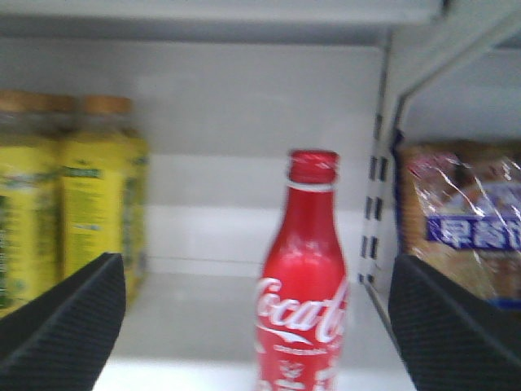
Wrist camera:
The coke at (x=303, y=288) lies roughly 10.4 cm from the fingertips.
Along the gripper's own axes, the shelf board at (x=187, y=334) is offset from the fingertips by 6.5 cm to the left, 19.1 cm down and 19.4 cm forward.
